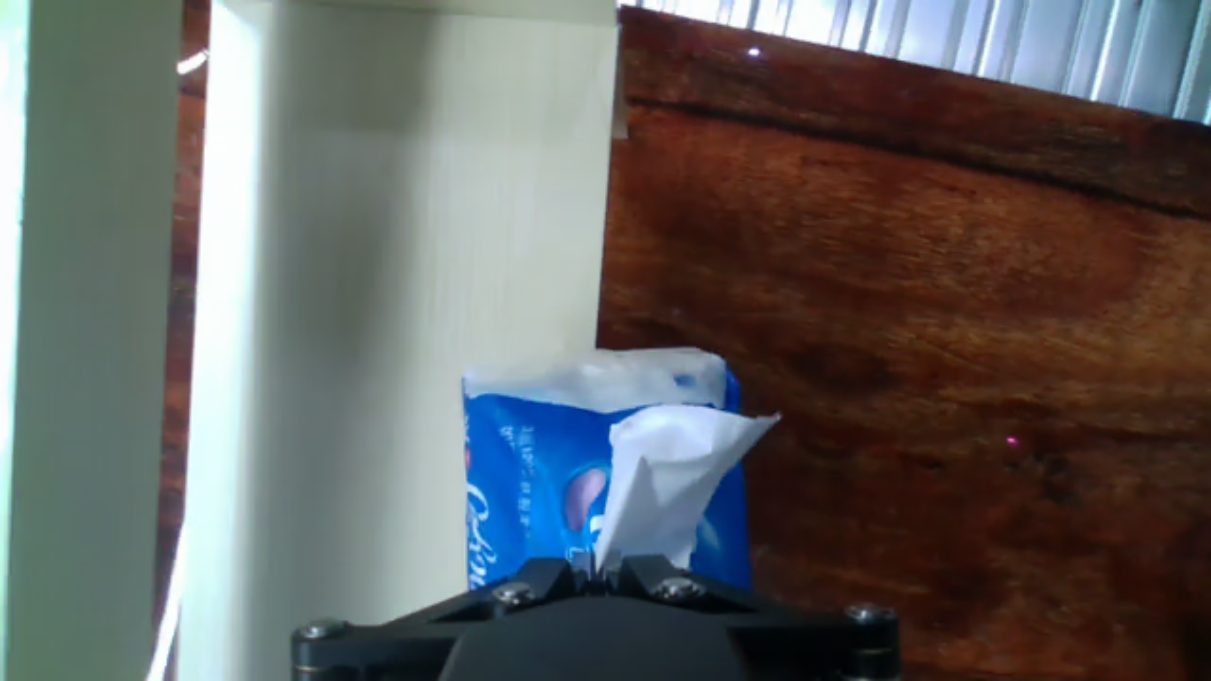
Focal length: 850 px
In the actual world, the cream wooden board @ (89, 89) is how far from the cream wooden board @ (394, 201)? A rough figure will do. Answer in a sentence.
The estimated distance from the cream wooden board @ (394, 201) to the cream wooden board @ (89, 89) is 115 mm.
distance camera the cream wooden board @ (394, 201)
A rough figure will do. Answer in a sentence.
The z-distance from the camera to the cream wooden board @ (394, 201) is 350 mm.
